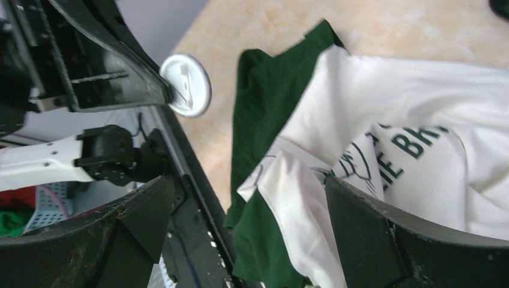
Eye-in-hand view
| the white garment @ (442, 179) horizontal side vs hand | right |
| jaw tips to the white garment forward along the gripper's pointing direction (millimeters) | 46 |
